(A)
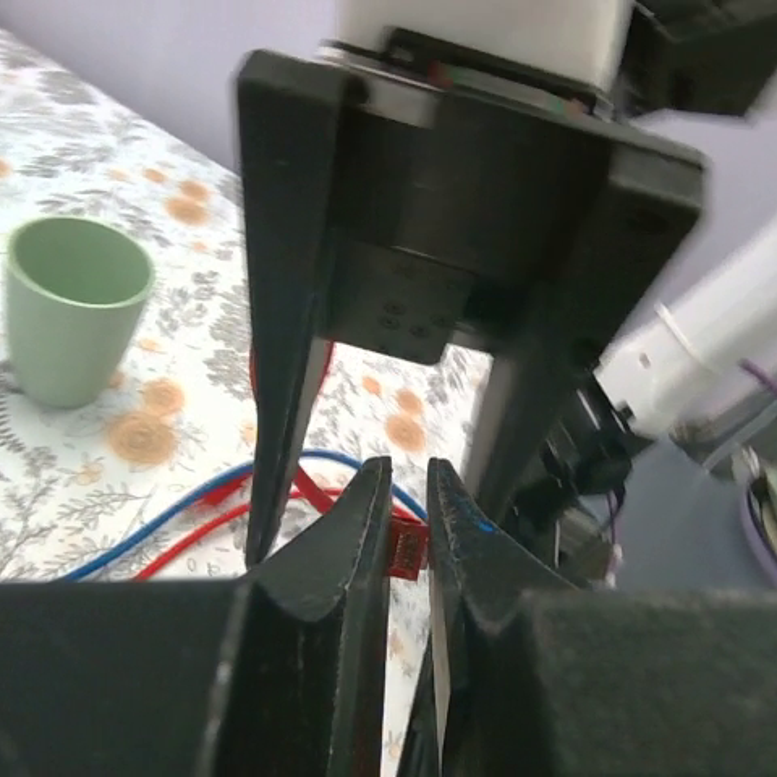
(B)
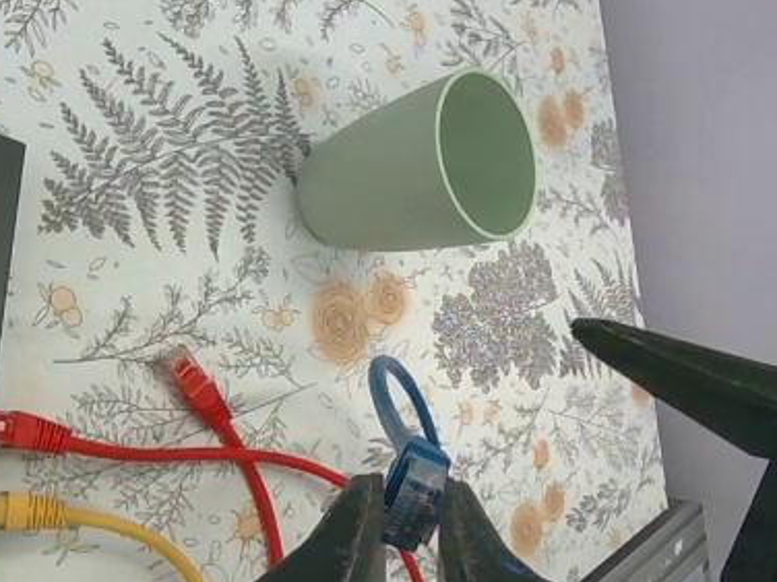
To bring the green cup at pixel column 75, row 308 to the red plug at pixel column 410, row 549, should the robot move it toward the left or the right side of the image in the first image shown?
right
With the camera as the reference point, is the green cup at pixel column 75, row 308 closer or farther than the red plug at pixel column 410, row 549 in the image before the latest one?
farther
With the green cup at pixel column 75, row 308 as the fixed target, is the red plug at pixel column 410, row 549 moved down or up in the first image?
up
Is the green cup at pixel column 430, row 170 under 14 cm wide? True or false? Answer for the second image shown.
true
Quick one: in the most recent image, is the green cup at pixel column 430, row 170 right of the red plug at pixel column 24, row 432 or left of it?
right
